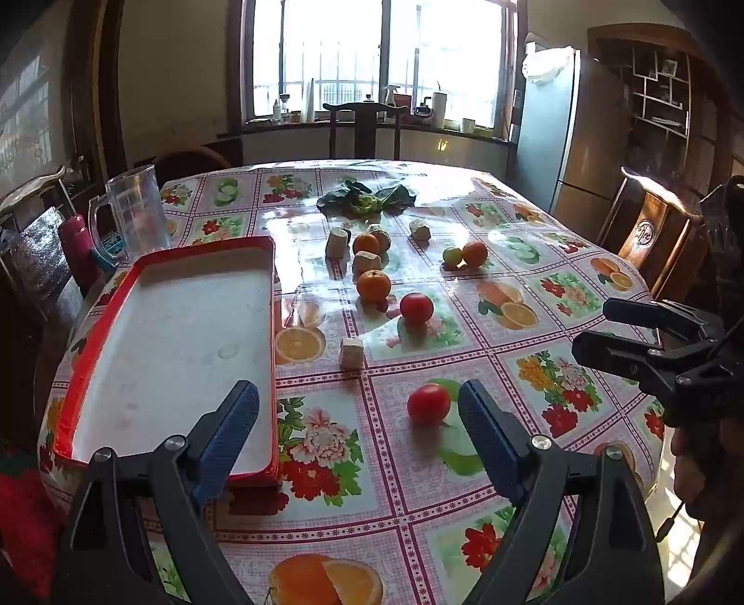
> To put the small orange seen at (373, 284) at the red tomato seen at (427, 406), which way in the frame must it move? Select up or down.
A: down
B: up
A
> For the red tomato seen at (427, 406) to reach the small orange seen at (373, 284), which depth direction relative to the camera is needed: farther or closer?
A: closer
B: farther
B
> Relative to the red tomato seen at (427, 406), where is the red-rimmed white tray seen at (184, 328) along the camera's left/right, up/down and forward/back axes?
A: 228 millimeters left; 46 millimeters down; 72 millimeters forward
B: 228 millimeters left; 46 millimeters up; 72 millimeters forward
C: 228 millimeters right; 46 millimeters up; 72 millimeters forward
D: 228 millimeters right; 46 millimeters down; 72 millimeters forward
B
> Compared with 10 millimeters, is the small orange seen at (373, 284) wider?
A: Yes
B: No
A
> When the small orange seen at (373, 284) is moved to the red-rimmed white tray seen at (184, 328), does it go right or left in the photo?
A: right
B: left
B
